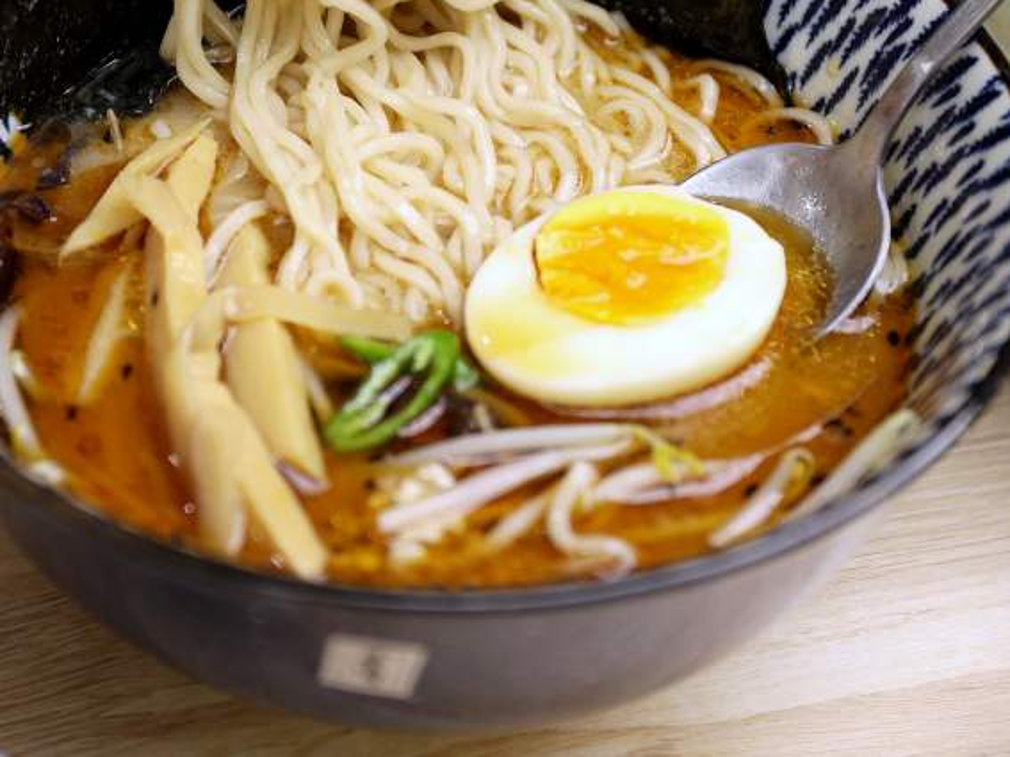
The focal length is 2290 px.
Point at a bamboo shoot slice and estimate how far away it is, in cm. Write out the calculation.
Location: (268, 366)
Endpoints: (239, 232), (309, 474)
Apparent size = √((309 - 239)² + (474 - 232)²) = 252 px
Actual size ≈ 4.2 cm
Depth = focal length · actual size / apparent size = 2290 · 4.2 / 252 = 38.2 cm
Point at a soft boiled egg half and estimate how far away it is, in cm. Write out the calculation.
Location: (626, 298)
Endpoints: (469, 330), (786, 266)
Apparent size = √((786 - 469)² + (330 - 266)²) = 323 px
Actual size ≈ 5.8 cm
Depth = focal length · actual size / apparent size = 2290 · 5.8 / 323 = 41.1 cm
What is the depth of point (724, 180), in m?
0.44
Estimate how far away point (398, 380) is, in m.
0.40
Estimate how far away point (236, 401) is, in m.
0.39
